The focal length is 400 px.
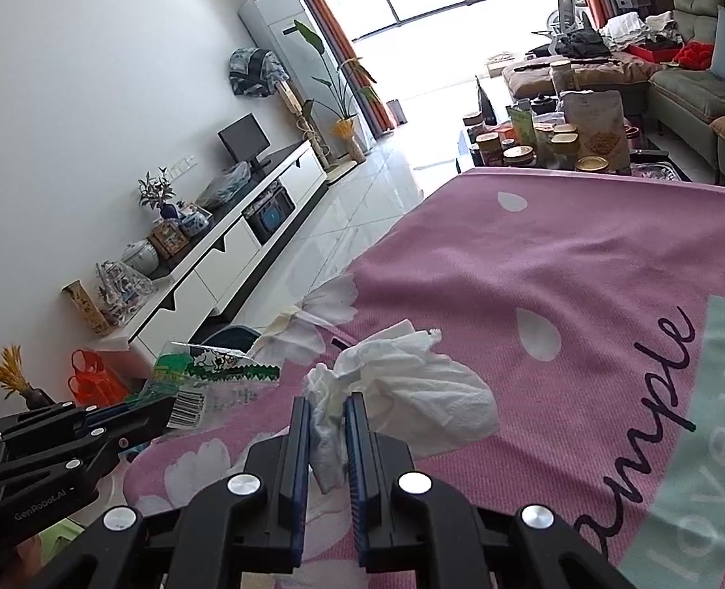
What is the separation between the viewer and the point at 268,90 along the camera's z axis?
2740mm

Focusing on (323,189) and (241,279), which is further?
(323,189)

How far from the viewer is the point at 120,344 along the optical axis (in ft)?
4.617

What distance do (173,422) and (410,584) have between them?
128 mm

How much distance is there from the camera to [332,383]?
0.429 ft

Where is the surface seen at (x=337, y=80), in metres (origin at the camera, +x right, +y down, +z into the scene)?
(-0.170, -1.771, 2.971)

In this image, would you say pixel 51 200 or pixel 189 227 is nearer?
pixel 51 200

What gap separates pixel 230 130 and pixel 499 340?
8.707 ft

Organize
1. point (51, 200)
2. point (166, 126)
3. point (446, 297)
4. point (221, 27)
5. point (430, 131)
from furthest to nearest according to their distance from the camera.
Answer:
point (430, 131)
point (221, 27)
point (166, 126)
point (51, 200)
point (446, 297)

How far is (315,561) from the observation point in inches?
5.79

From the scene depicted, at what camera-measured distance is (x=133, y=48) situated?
70.82 inches

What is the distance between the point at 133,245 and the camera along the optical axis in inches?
68.12

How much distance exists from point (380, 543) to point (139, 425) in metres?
0.141

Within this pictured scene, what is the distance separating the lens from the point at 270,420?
0.229 metres

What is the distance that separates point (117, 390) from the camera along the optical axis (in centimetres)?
137.1

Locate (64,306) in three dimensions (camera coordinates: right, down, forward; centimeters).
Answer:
(-131.7, 3.9, 142.4)

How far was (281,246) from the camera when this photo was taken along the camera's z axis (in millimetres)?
2333

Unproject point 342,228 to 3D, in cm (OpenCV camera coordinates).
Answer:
(-11.2, -37.8, 226.2)

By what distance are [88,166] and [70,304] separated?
69.8 cm

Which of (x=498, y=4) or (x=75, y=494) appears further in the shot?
(x=498, y=4)

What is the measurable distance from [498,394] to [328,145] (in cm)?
323.5

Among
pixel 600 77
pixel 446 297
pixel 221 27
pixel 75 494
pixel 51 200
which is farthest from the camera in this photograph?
pixel 221 27

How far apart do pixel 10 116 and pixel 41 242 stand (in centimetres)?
67.2
